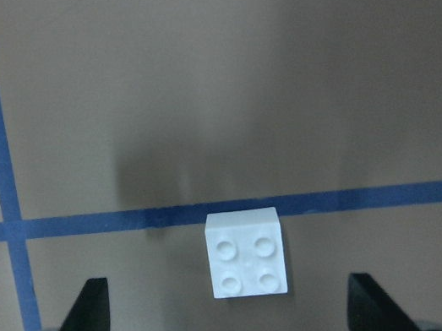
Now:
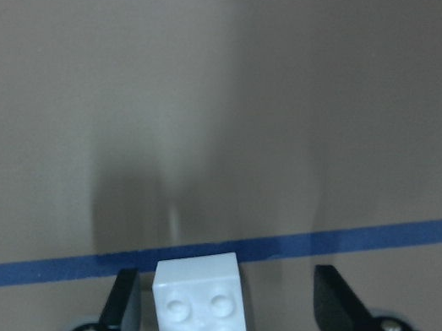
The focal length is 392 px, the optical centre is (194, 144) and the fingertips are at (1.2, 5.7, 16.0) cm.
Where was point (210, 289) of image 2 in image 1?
[255, 233]
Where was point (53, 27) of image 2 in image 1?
[120, 13]
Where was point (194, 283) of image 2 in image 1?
[241, 228]
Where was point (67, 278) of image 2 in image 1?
[129, 227]
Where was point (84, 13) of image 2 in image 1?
[146, 0]
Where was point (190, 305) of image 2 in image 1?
[237, 246]
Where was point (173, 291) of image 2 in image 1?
[222, 234]
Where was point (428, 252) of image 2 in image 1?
out of view
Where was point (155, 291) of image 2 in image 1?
[207, 234]
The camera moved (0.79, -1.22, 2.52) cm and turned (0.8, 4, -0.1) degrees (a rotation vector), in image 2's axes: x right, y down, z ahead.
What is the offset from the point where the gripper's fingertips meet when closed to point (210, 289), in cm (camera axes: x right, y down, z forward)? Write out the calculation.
Match in image 1: (255, 233)
Lens distortion: small
With the camera's turn undone = (255, 233) rotated by (-0.8, -4, 0.1) degrees = (227, 238)
Disparity in y = 238 − 289 = -51 px
Pixels from centre = 238 − 144 = 94 px
Depth = (focal length × move down − pixels from centre × move ahead) ÷ disparity = (392 × (-1.22) − 94 × 2.52) ÷ (-51) = (-478.24 − 236.88) ÷ (-51) = -715.12 ÷ (-51) = 14.0 cm
Right of the camera = (x − centre x) × depth ÷ focal length = (210 − 194) × 14.0 ÷ 392 = 0.6 cm
Down from the camera = (y − centre y) × depth ÷ focal length = (289 − 144) × 14.0 ÷ 392 = 5.2 cm
Offset = (right, down, depth) − fingertips = (0.6, 5.2, 14.0) − (1.2, 5.7, 16.0) = (-0.6, -0.5, -2.0) cm
Would closing now pinch that exact spot? yes
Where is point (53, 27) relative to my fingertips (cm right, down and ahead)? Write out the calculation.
Match in image 1: (120, 13)
Lens distortion: small
With the camera's turn undone = (120, 13) rotated by (-0.8, -4, 0.1) degrees = (92, 17)
Disparity in x = 92 − 53 = 39 px
Pixels from centre = 92 − 194 = -102 px
Depth = (focal length × move right − pixels from centre × move ahead) ÷ disparity = (392 × 0.79 − (-102) × 2.52) ÷ 39 = (309.68 − (-257.04)) ÷ 39 = 566.72 ÷ 39 = 14.5 cm
Right of the camera = (x − centre x) × depth ÷ focal length = (53 − 194) × 14.5 ÷ 392 = -5.2 cm
Down from the camera = (y − centre y) × depth ÷ focal length = (27 − 144) × 14.5 ÷ 392 = -4.3 cm
Offset = (right, down, depth) − fingertips = (-5.2, -4.3, 14.5) − (1.2, 5.7, 16.0) = (-6.4, -10.0, -1.5) cm
Would closing now pinch that exact spot? no
